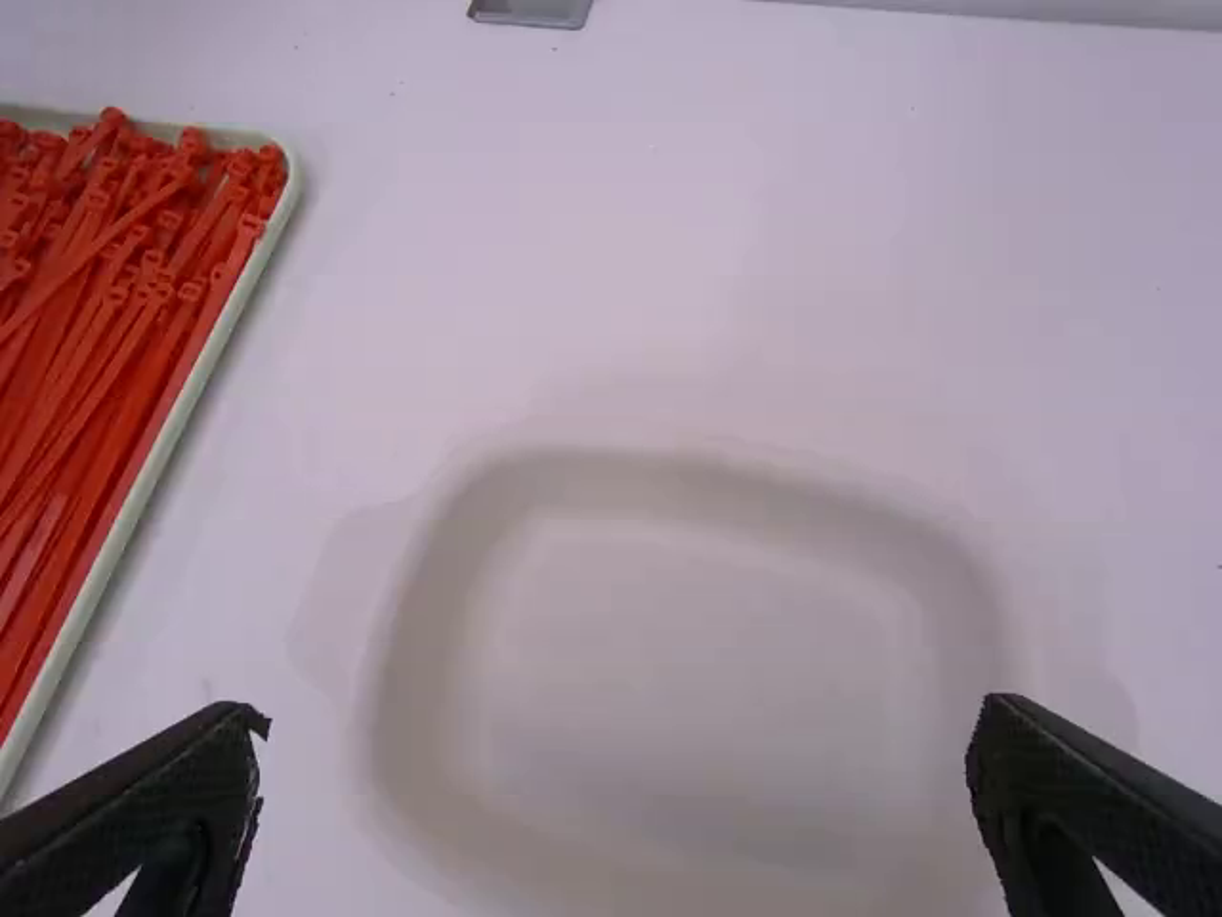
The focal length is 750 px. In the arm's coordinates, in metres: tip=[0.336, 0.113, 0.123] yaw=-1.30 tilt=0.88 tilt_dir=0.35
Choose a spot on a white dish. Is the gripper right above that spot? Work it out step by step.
White dish: pixel (447, 503)
Where the gripper would land: (666, 778)
Error right in the picture: about -0.070 m
Error up in the picture: about 0.085 m
Picture right, in the arm's axes = (cos(yaw), sin(yaw)) = (cos(-1.30), sin(-1.30)) = (0.267, -0.964)
Picture up, in the arm's axes = (-sin(yaw), cos(yaw)) = (0.964, 0.267)
Move = error right * picture right + error up * picture up = -0.070 * (0.267, -0.964) + 0.085 * (0.964, 0.267) = (0.063, 0.090) m
Goal = tip + move = (0.336, 0.113) + (0.063, 0.090) = (0.399, 0.203) m
Distance to move = sqrt(0.063^2 + 0.090^2) = 0.110 m
Lined up (within 0.02 m)? 0.110 >= 0.02, so no
